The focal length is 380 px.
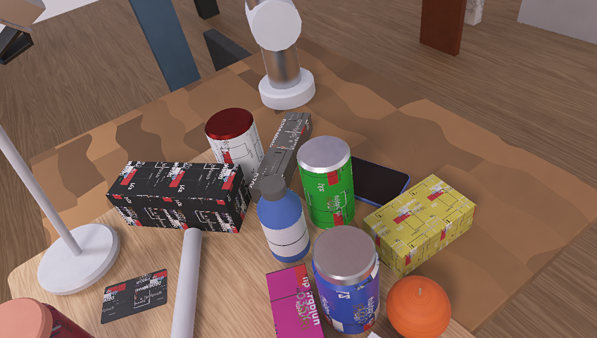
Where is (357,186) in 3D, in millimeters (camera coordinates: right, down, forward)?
(88, 27, 567)

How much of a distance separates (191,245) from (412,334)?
0.30m

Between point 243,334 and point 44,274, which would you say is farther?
point 44,274

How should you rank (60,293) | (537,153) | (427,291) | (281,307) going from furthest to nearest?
(537,153)
(60,293)
(281,307)
(427,291)

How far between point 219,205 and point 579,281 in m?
1.27

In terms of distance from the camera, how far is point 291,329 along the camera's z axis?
0.40 meters

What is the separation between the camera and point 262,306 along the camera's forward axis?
1.526 feet

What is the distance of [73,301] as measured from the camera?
0.51 m

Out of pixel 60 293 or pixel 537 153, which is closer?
pixel 60 293

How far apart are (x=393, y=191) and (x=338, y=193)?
0.12 meters

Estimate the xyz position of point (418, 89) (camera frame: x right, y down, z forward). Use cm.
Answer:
(65.2, -43.0, 206.9)

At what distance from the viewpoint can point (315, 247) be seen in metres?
0.37

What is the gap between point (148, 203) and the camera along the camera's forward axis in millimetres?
538

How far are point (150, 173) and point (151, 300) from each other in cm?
17.9

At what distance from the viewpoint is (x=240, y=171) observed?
0.55 m

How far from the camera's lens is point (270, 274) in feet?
1.48

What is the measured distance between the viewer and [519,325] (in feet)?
3.79

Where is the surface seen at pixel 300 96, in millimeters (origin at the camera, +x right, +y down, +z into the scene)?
(5, -139, 728)

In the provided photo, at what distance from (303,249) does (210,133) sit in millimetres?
211

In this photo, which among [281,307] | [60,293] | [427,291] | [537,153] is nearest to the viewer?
[427,291]

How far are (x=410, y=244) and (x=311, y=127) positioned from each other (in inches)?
12.18

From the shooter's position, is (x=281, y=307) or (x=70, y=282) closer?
(x=281, y=307)

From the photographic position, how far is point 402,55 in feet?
7.69
